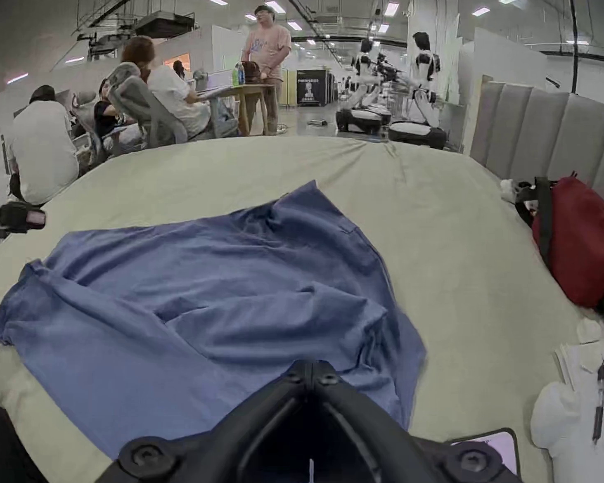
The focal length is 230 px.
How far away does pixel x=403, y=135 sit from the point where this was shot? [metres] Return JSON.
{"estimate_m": 2.444}

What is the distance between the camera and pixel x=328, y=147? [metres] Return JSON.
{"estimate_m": 0.767}

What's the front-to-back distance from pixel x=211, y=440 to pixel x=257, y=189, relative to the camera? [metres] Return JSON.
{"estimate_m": 0.437}

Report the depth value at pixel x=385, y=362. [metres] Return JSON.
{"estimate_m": 0.180}

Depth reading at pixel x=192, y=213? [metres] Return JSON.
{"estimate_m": 0.417}

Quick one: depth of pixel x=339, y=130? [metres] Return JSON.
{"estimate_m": 3.448}

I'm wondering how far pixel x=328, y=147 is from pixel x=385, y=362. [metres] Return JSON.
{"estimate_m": 0.728}

